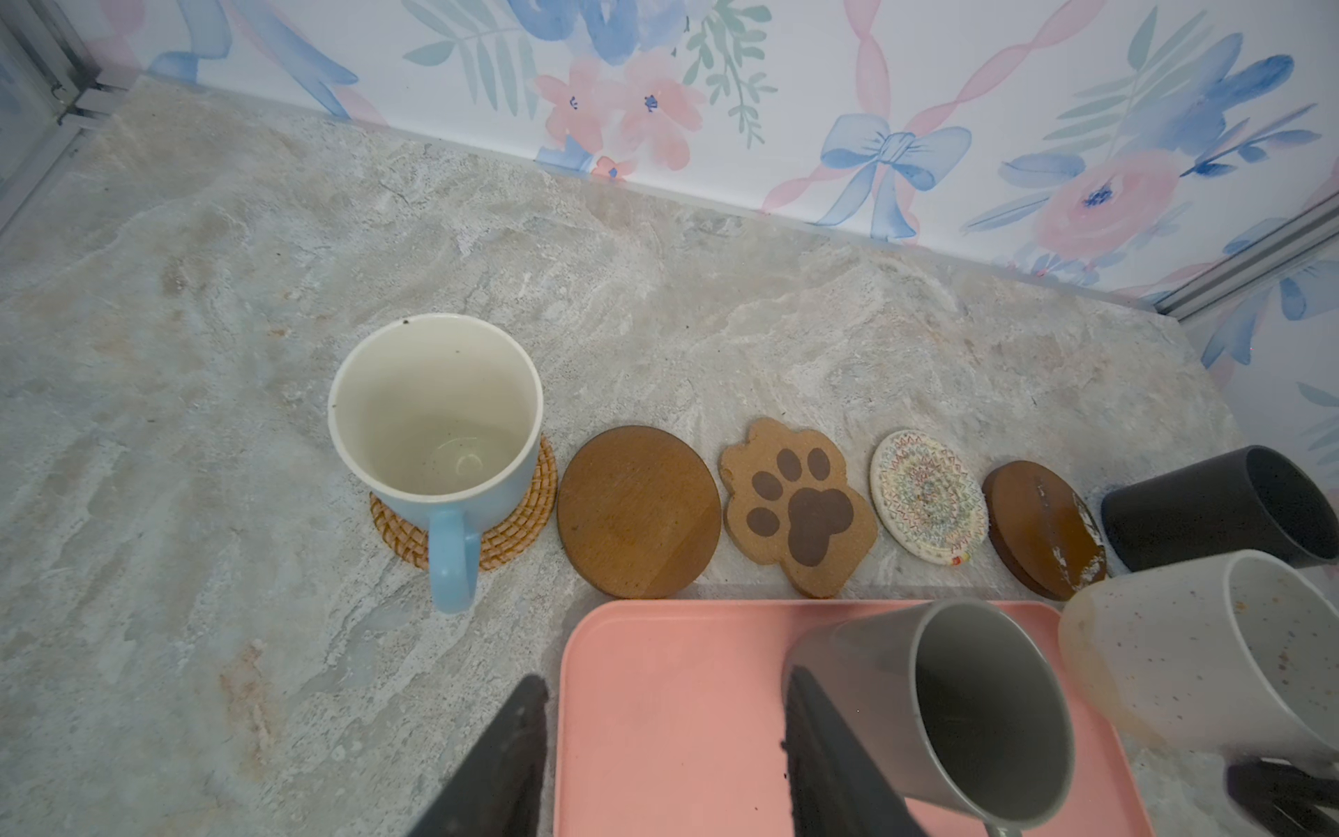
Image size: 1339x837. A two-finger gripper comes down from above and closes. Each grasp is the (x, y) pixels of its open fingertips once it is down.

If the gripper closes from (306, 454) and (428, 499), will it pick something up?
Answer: No

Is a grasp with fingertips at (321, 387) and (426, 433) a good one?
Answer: Yes

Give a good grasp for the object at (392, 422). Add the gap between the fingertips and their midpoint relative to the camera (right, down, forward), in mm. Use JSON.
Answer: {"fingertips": [[332, 477], [552, 467]], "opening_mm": 90, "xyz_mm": [-94, 18, 210]}

